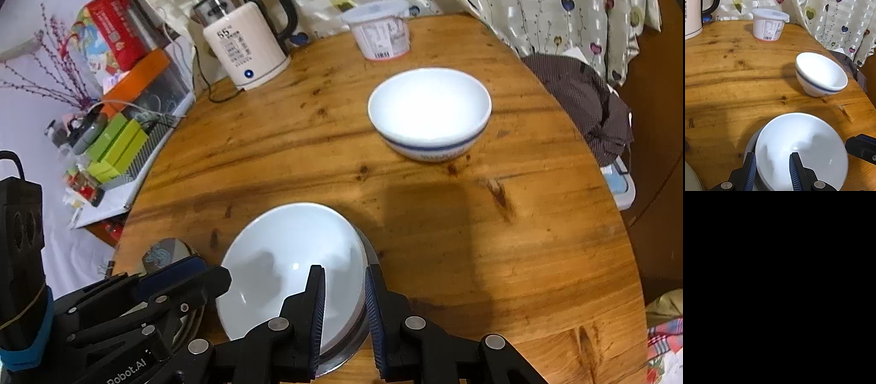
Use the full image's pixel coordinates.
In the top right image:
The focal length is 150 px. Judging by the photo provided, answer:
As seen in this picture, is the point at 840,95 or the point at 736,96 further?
the point at 840,95

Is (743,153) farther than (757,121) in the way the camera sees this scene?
No

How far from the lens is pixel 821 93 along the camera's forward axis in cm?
26.6

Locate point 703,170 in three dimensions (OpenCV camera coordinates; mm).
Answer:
(-104, 97, 160)

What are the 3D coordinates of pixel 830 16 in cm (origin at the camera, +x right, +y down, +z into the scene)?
(30.0, -48.0, 75.6)

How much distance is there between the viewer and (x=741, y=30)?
1.579 ft

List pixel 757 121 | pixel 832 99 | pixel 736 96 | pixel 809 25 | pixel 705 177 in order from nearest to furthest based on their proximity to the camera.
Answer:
1. pixel 705 177
2. pixel 757 121
3. pixel 736 96
4. pixel 832 99
5. pixel 809 25

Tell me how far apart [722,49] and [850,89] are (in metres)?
0.362

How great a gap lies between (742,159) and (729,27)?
481mm

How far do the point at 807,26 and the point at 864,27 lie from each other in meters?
0.442

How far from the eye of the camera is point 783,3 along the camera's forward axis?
0.615 metres

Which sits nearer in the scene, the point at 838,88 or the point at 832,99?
the point at 838,88

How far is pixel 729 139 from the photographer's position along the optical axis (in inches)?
7.95

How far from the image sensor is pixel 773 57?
1.261ft

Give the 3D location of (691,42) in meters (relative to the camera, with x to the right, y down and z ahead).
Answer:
(-0.265, -0.174, 0.374)

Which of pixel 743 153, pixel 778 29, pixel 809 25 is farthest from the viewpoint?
pixel 809 25

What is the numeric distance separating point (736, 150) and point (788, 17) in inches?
15.74

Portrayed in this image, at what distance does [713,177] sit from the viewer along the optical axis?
0.514ft

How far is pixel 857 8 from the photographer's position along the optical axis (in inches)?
27.33

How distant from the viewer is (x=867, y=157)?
113 mm

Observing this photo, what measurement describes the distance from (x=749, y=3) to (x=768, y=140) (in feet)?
2.097

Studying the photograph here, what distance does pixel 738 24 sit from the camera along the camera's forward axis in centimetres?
52.5

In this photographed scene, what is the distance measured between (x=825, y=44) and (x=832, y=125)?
778mm
